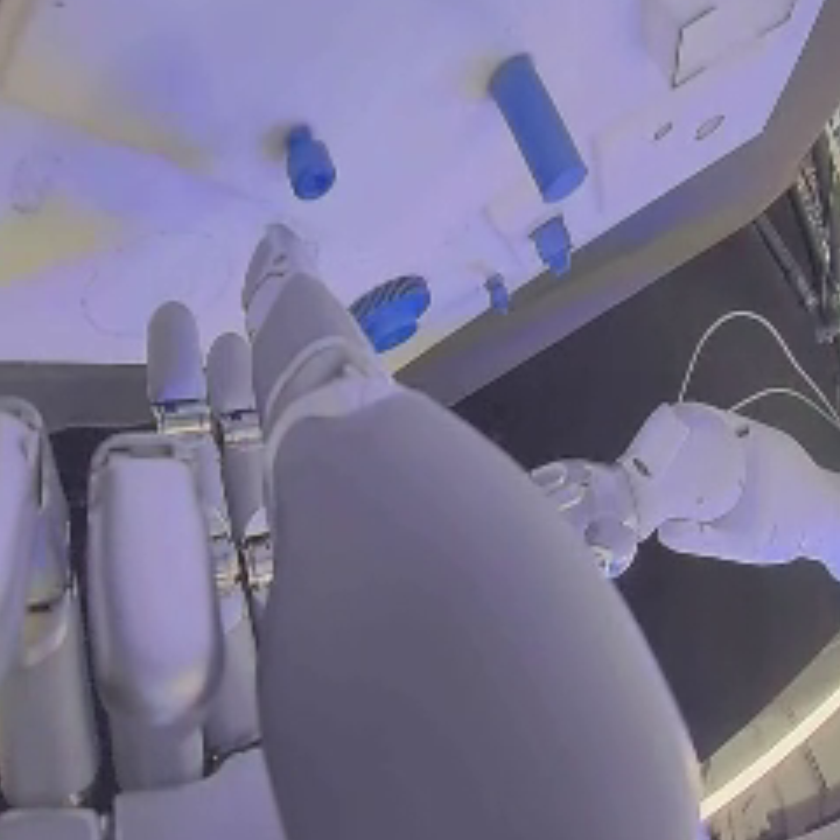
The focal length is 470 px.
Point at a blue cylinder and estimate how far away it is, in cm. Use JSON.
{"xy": [516, 85], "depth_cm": 13.2}
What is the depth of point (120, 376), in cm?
23.7
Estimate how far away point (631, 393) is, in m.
0.702
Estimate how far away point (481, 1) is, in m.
0.114
